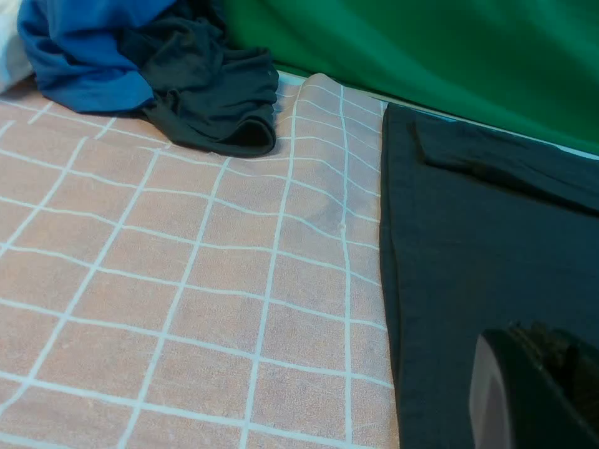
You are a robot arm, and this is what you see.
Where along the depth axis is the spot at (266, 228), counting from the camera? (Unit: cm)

About 39.8 centimeters

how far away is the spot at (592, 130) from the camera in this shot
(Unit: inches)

About 26.9 inches

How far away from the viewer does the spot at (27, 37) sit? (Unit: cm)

About 48.6 centimeters

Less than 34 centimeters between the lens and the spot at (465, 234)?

No

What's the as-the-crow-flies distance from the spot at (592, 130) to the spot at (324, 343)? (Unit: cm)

About 53.4 centimeters

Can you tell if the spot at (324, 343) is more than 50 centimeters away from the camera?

No

